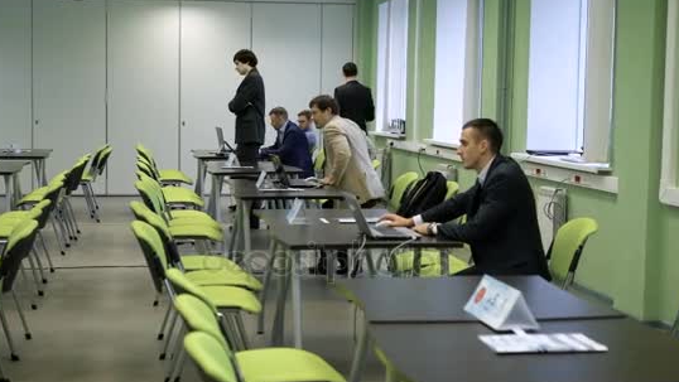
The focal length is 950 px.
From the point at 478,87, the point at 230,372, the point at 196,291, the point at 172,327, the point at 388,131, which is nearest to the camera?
the point at 230,372

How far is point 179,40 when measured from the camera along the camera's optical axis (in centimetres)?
1357

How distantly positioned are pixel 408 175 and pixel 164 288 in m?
2.75

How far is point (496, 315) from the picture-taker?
291 cm

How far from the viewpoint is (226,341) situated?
3146mm

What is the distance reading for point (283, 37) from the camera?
45.4 feet

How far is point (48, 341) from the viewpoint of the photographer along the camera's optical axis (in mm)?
5480

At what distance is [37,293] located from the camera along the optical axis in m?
6.75

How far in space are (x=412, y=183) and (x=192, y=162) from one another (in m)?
7.72

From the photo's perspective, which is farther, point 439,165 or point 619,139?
point 439,165

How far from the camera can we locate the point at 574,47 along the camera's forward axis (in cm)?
799

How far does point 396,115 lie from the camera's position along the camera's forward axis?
12.5 metres

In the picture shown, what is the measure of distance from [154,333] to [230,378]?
11.6ft

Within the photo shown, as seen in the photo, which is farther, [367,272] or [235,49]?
[235,49]

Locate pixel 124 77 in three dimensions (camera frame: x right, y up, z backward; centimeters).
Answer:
(-308, 163, -1354)

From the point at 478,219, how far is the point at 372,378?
1.00m

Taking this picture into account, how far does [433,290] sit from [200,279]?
176cm

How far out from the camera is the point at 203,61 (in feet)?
44.8

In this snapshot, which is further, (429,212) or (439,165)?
(439,165)

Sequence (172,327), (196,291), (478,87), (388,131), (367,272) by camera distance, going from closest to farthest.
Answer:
(196,291) < (172,327) < (367,272) < (478,87) < (388,131)

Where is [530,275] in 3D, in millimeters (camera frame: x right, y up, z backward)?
(823, -364, -4098)

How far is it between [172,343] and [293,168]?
11.4 ft

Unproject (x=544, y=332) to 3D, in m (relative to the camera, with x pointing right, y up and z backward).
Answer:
(0.62, -0.43, -2.87)
